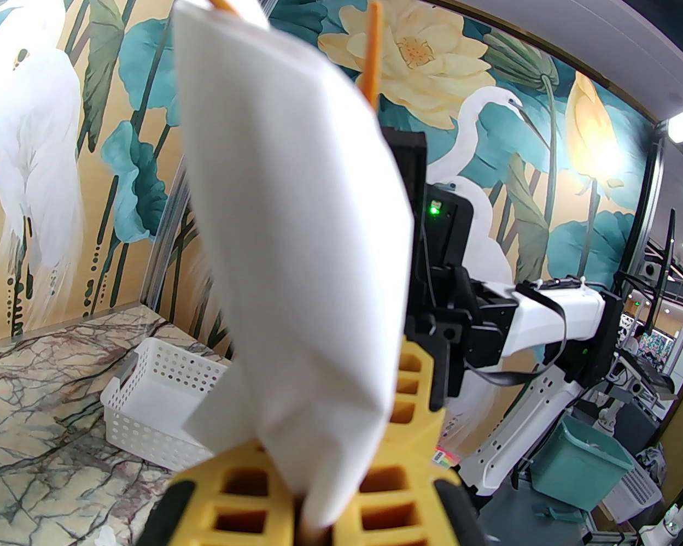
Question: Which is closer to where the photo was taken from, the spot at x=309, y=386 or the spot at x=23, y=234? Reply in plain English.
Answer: The spot at x=309, y=386 is nearer the lens.

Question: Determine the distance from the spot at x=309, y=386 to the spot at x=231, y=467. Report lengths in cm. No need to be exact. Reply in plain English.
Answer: approx 3 centimeters

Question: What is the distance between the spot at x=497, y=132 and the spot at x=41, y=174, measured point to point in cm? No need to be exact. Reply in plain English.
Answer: Just about 85 centimeters.

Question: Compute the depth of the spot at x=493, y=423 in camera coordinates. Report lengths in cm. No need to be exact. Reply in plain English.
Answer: The depth is 73 centimeters.

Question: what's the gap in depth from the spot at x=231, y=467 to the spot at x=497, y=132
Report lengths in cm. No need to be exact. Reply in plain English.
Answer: Just about 59 centimeters.

